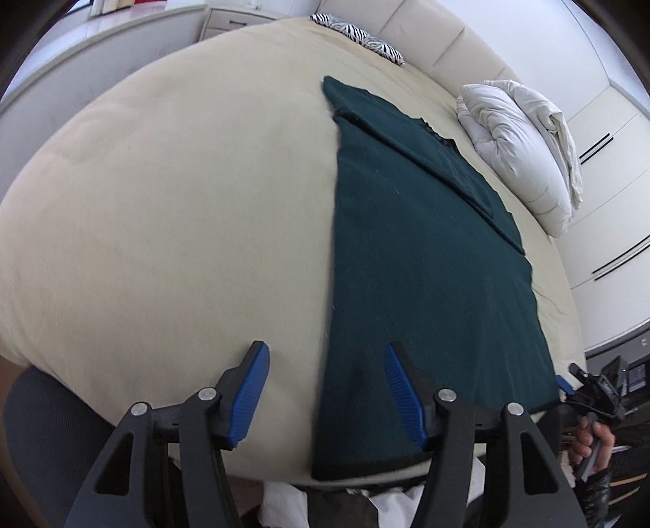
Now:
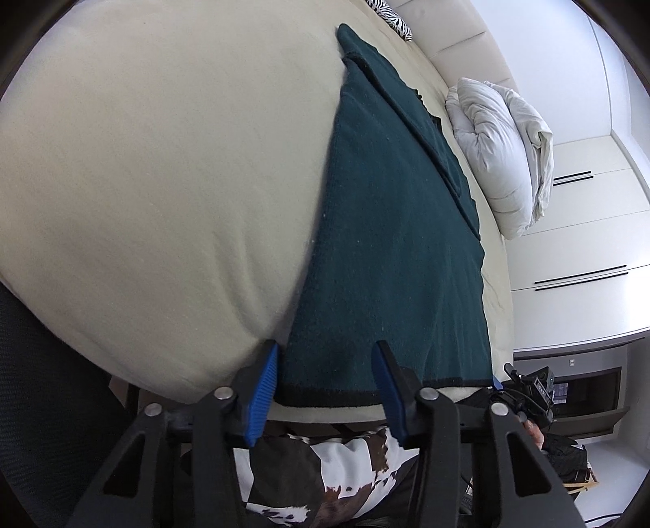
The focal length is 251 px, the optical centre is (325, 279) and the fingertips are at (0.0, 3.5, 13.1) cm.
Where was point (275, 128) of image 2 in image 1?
[272, 227]
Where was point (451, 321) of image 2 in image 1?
[501, 354]
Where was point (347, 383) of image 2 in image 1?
[381, 452]
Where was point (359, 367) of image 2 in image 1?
[391, 429]
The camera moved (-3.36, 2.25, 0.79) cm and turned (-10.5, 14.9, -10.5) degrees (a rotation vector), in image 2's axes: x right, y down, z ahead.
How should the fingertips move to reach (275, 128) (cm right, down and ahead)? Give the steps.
Match in image 1: (272, 227)
Lens distortion: too large to triangulate
Depth by eye ~ 12.9 cm
Right of the camera ~ -3.1 cm
Down from the camera ~ -9.2 cm
Offset = (right, down, depth) - fingertips = (-3.1, -9.2, 12.9) - (0.0, 3.5, 13.1) = (-3.1, -12.7, -0.2) cm
Would closing now pinch that exact spot? no
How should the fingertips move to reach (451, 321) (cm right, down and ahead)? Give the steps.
Match in image 1: (501, 354)
Lens distortion: too large to triangulate
Depth by eye ~ 26.9 cm
Right of the camera ~ 15.0 cm
Down from the camera ~ 4.9 cm
Offset = (right, down, depth) - fingertips = (15.0, 4.9, 26.9) - (0.0, 3.5, 13.1) = (15.0, 1.4, 13.8) cm
Would closing now pinch that exact spot? no
